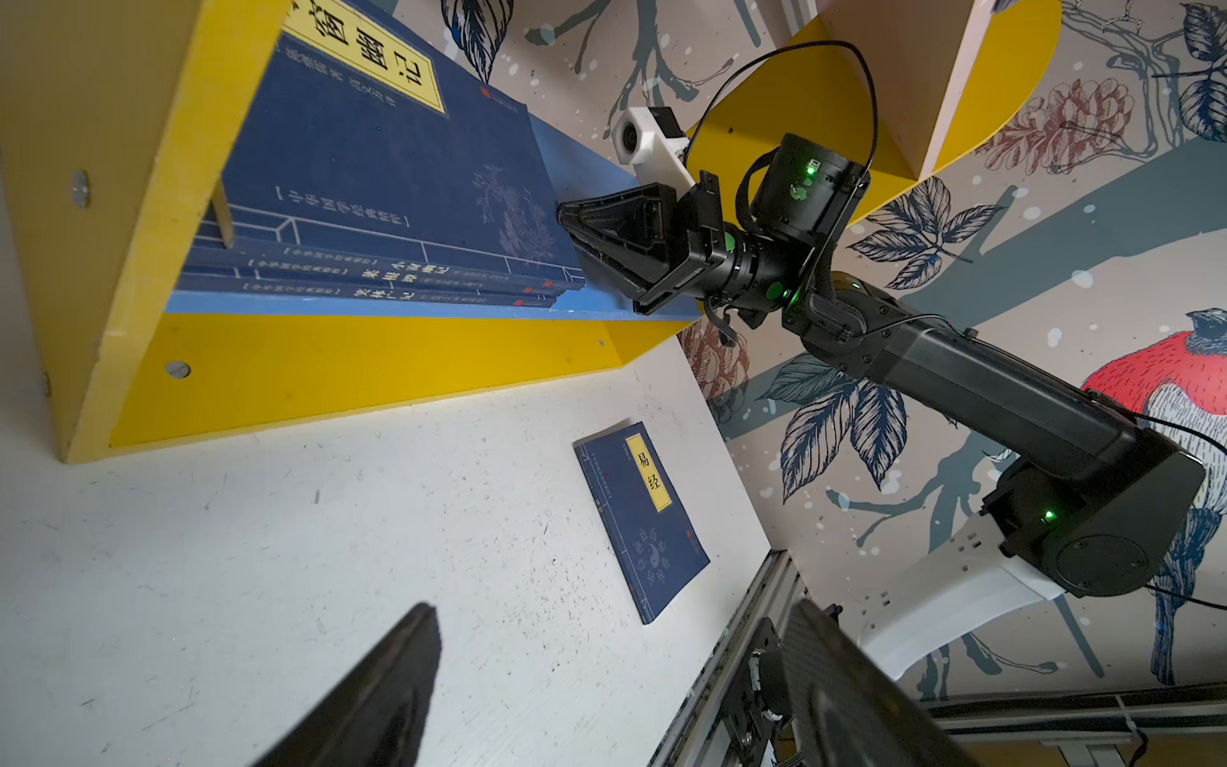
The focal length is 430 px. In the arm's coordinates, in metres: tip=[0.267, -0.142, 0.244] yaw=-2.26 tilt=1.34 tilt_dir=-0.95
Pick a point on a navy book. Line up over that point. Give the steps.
Navy book: pixel (662, 557)
Going straight down, the gripper lands at: (254, 732)
Error right in the image ≈ 0.328 m
Error up in the image ≈ 0.169 m
Image right, in the arm's axes = (cos(yaw), sin(yaw)) = (cos(-2.26), sin(-2.26)) = (-0.636, -0.772)
Image up, in the arm's axes = (-sin(yaw), cos(yaw)) = (0.772, -0.636)
Move = error right * image right + error up * image up = 0.328 * (-0.636, -0.772) + 0.169 * (0.772, -0.636) = (-0.078, -0.361) m
New position = tip + move = (0.267, -0.142) + (-0.078, -0.361) = (0.189, -0.503) m
Distance to move = sqrt((-0.078)^2 + (-0.361)^2) = 0.369 m
Lined up already (within 0.02 m)? 0.369 >= 0.02, so no
